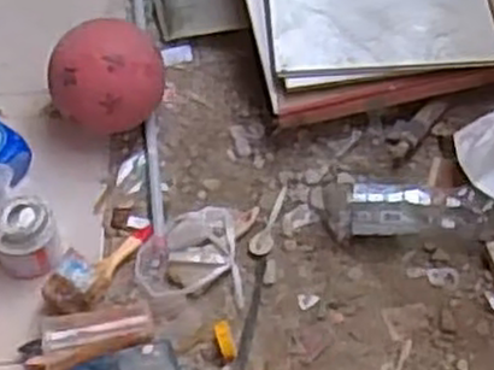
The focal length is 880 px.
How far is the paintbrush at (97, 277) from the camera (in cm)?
137.9
